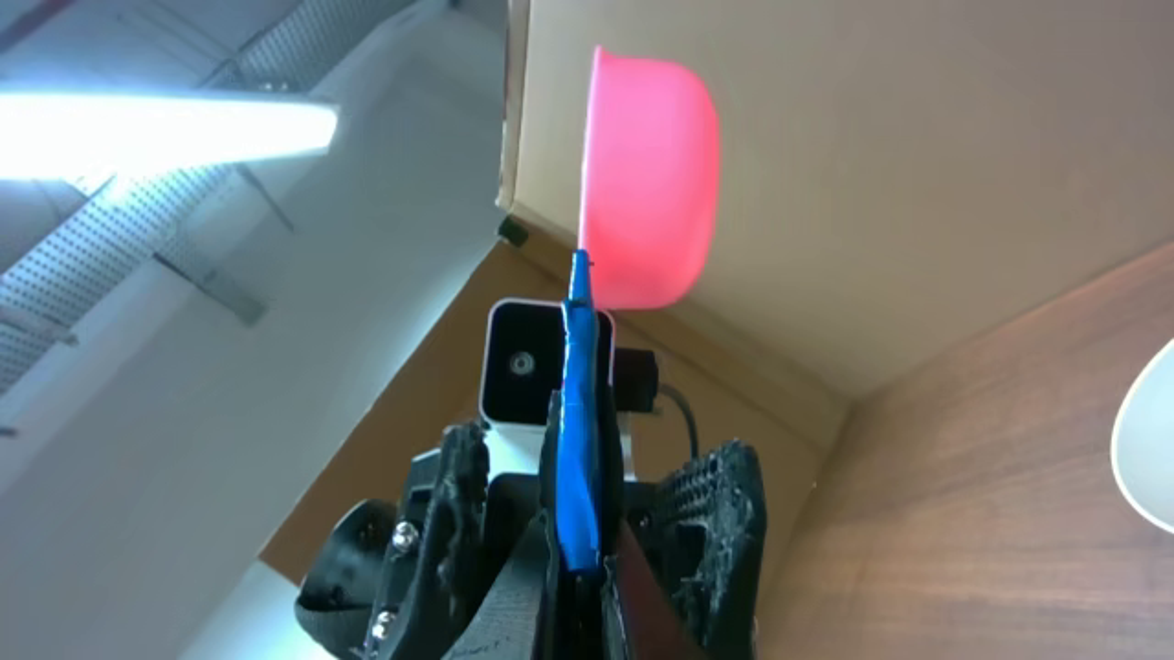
| the pink scoop seen at (650, 149) grip opening | 3.3 centimetres |
| object length the pink scoop seen at (650, 149) | 6.0 centimetres |
| depth reading for the pink scoop seen at (650, 149) | 13.7 centimetres |
